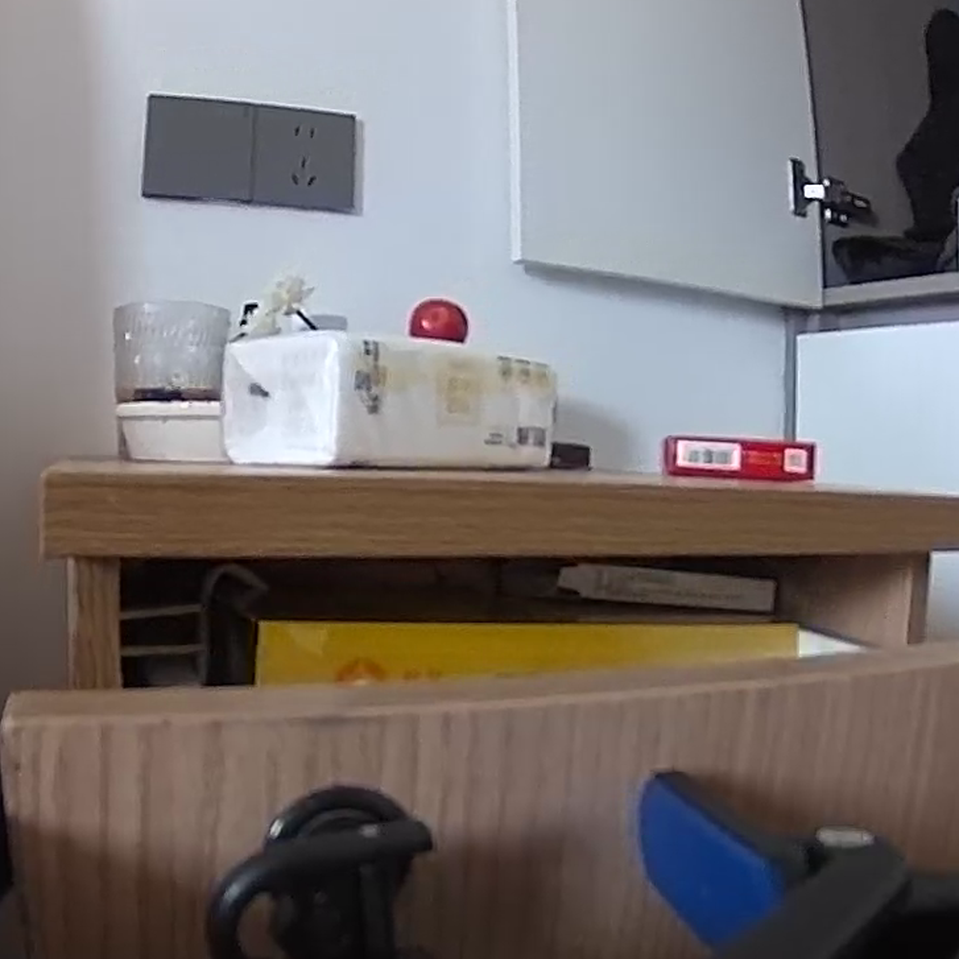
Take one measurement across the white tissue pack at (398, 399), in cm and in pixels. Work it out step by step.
Actual size ≈ 15.7 cm
Edge pixels: (223, 397), (554, 401)
Apparent size = √((554 - 223)² + (401 - 397)²) = 331 px
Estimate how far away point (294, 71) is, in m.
0.725
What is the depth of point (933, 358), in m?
0.727
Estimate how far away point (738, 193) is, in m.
0.840
